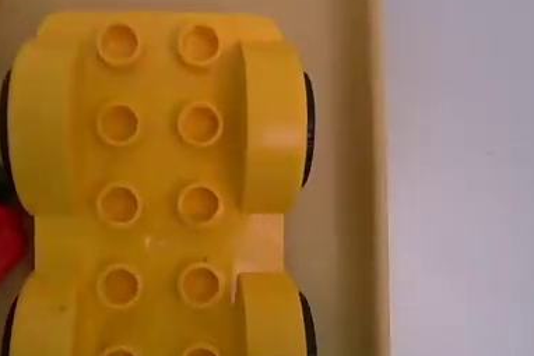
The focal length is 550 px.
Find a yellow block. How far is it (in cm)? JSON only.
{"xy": [157, 127], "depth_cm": 10.9}
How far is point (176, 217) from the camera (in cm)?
11.0
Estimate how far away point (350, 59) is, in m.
0.13
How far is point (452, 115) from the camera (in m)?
0.14
